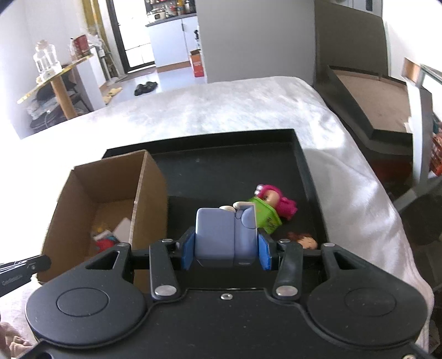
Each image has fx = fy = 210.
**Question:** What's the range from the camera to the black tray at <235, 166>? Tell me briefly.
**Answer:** Maybe 35.1 centimeters.

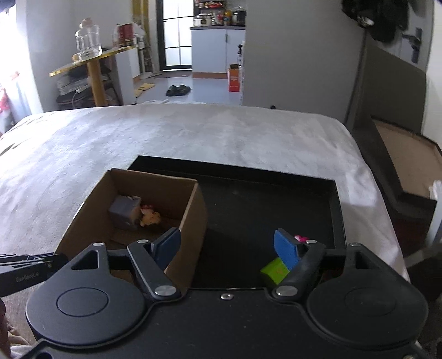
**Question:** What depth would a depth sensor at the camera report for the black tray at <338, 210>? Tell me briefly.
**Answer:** Close to 30.1 centimeters.

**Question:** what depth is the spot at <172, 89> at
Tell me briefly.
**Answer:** The depth is 193.8 centimeters.

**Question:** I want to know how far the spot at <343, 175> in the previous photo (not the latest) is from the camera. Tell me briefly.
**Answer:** It's 30.5 centimeters away.

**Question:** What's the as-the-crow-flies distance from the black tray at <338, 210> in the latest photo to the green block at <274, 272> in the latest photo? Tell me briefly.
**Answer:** About 16.3 centimeters, straight-line.

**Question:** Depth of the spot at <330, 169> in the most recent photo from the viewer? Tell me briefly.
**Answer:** Depth: 42.8 centimeters.

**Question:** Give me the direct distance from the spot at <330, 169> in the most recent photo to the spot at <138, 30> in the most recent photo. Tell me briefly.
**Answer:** My estimate is 318.9 centimeters.

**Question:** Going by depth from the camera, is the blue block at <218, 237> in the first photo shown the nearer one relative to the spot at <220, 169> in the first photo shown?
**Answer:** Yes

